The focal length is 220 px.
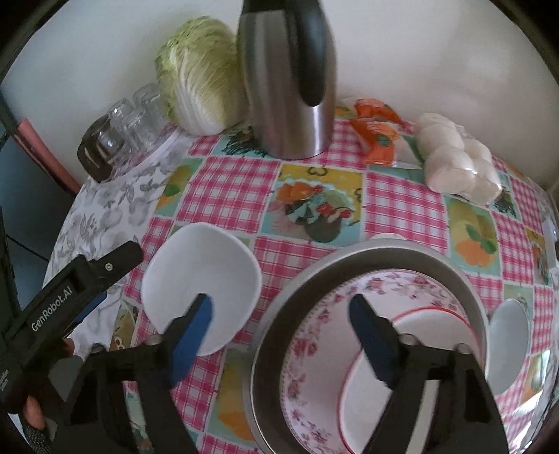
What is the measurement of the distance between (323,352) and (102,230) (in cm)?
39.5

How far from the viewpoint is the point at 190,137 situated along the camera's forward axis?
0.35 meters

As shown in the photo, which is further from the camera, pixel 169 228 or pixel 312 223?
pixel 169 228

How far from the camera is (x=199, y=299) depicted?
0.330 ft

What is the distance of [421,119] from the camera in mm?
247

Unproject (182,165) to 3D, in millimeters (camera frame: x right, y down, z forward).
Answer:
(-161, -125, 320)

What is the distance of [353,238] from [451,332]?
6.04 inches

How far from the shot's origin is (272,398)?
0.13 metres

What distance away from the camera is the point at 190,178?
30.1 centimetres

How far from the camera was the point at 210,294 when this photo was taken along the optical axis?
0.731 ft

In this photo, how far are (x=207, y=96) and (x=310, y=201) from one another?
0.696ft

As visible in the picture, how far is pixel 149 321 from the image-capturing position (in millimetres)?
221

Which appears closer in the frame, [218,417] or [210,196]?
[218,417]

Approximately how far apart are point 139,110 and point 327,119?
0.34 meters

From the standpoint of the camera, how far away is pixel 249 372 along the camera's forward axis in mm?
137

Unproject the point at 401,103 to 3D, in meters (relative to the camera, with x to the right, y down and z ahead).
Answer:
(0.252, -0.280, 0.320)

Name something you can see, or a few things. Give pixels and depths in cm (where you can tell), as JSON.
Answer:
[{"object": "metal pan", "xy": [367, 251], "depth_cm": 17.0}, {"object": "slick checked cloth", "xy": [402, 206], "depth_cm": 24.4}, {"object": "floral plate", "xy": [370, 297]}, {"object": "steel jug", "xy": [290, 77], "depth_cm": 18.8}, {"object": "small pale bowl", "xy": [508, 344]}]
